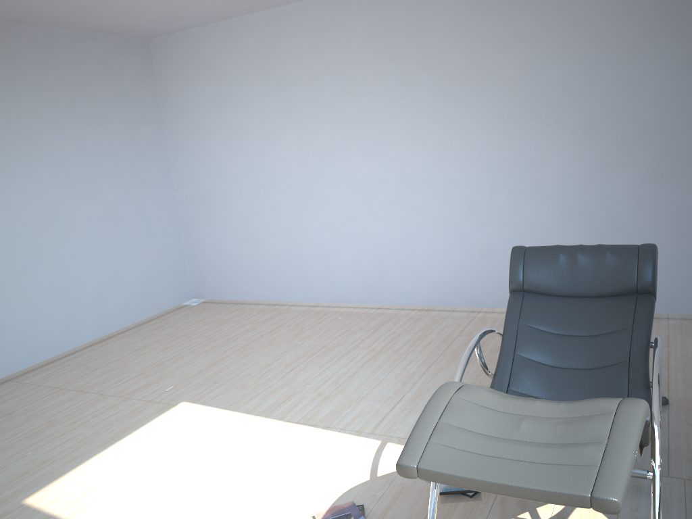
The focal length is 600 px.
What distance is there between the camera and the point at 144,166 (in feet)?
20.9

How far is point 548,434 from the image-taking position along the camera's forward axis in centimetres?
187

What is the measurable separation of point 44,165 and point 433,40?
3575 mm

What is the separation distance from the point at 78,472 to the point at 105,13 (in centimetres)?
378

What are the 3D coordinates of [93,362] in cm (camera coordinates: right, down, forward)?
(-221, 90, 524)

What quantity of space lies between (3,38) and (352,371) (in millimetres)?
4004

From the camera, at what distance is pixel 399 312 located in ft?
18.6

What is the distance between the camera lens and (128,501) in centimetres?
302

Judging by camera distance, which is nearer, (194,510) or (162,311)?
(194,510)

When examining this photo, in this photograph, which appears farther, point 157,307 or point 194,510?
point 157,307

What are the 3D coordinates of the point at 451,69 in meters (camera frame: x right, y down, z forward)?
(0.88, -1.60, 5.03)

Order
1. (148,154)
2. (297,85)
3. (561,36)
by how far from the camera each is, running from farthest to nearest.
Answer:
(148,154), (297,85), (561,36)

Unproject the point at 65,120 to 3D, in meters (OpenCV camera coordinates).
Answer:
(-2.59, -1.28, 5.52)

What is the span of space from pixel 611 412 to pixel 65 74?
546cm

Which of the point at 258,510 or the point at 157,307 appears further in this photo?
the point at 157,307

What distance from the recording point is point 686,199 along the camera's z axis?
445 cm

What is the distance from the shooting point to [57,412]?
13.9 ft

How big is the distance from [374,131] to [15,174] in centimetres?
313

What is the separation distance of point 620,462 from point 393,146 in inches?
162

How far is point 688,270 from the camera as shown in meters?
4.55

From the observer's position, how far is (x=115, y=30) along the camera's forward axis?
19.1ft

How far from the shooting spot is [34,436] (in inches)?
153

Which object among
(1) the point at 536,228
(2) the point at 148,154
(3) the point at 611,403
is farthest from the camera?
(2) the point at 148,154
